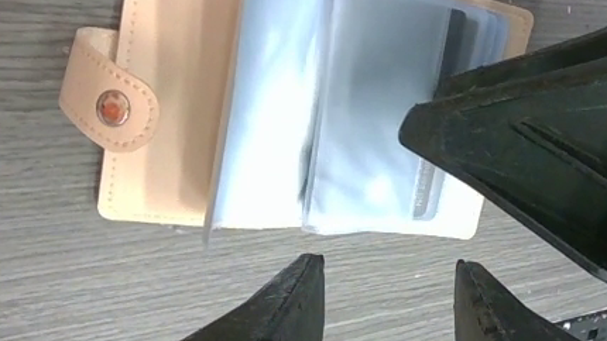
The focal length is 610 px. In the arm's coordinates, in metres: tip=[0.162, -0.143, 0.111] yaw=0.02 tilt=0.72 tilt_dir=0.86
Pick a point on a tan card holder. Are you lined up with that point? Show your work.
Tan card holder: at (178, 48)
Spot straight below the gripper: (259, 163)
Error right in the picture: about -0.023 m
Error up in the picture: about 0.043 m
Picture right, in the arm's axes = (cos(yaw), sin(yaw)) = (cos(0.02), sin(0.02)) = (1.000, 0.020)
Picture up, in the arm's axes = (-sin(yaw), cos(yaw)) = (-0.020, 1.000)
Move = error right * picture right + error up * picture up = -0.023 * (1.000, 0.020) + 0.043 * (-0.020, 1.000) = (-0.024, 0.043) m
New position = tip + move = (0.162, -0.143) + (-0.024, 0.043) = (0.138, -0.100) m
Distance to move = sqrt((-0.024)^2 + 0.043^2) = 0.049 m
Lined up (within 0.02 m)? 0.049 >= 0.02, so no
